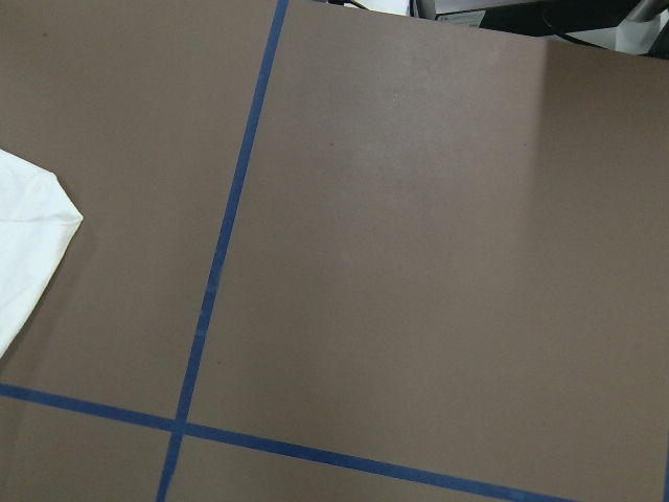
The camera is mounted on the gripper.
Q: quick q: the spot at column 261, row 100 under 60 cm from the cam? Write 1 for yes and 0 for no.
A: 1
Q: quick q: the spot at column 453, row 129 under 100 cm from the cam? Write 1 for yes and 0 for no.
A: 1
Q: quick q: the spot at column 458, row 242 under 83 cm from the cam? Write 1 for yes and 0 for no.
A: 1
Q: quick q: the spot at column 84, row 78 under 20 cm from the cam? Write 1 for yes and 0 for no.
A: 0
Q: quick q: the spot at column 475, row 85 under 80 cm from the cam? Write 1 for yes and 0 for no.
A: 1
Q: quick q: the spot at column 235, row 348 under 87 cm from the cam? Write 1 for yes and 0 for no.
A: 1
